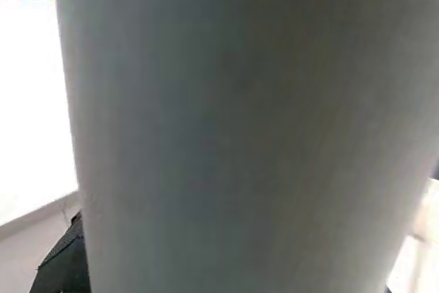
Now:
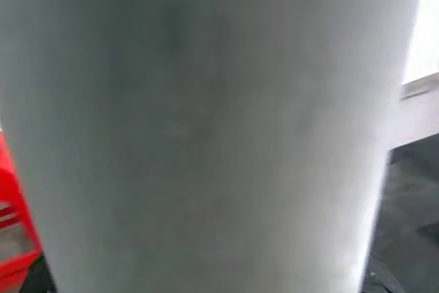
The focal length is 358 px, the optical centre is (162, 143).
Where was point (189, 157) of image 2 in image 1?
out of view
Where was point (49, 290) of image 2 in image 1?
on the gripper
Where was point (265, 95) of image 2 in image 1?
out of view
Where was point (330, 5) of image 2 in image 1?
out of view
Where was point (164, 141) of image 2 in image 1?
out of view
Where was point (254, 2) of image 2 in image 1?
out of view
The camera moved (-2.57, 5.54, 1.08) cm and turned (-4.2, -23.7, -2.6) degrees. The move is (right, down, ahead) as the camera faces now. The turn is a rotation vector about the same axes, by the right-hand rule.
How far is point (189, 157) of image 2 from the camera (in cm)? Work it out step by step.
In image 1: out of view, so can't triangulate
Estimated depth: about 4.5 cm
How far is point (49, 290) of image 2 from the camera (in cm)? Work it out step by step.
In image 1: it moves with the camera, so can't triangulate
Estimated depth: about 6.5 cm
